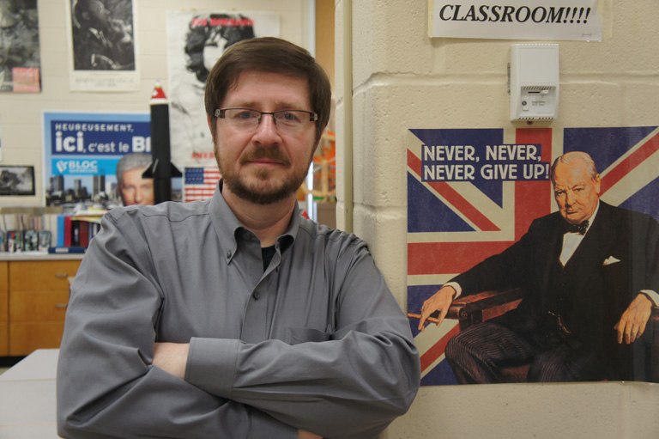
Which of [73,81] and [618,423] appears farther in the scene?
[73,81]

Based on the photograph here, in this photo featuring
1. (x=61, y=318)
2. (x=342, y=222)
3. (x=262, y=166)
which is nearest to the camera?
(x=262, y=166)

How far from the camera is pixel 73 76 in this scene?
4.30 metres

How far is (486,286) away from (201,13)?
3.95 metres

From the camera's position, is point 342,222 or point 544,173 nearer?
point 544,173

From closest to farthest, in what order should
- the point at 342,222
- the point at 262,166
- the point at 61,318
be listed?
1. the point at 262,166
2. the point at 342,222
3. the point at 61,318

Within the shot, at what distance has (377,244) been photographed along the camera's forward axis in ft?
3.94

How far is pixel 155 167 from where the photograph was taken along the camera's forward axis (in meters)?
3.04

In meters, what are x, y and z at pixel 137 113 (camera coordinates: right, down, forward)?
(-1.64, -0.90, 4.40)

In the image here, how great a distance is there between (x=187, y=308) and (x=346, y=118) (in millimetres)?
685

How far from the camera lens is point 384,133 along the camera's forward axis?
1170mm

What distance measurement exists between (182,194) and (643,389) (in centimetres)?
388

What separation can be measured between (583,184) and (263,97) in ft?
2.47

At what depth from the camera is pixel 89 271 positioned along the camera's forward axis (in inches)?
40.5

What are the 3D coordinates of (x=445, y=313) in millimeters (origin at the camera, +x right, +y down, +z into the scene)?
(267, 214, 1183)

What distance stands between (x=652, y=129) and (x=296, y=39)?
12.1 ft

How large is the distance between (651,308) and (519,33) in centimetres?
70

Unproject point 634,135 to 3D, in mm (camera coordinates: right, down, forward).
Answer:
(698, -192, 1180)

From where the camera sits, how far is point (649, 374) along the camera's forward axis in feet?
3.88

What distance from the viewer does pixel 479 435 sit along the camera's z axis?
1188 millimetres

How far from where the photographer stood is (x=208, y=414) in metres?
0.92

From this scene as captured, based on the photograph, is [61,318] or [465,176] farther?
[61,318]

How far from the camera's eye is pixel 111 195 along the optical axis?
4.39 metres
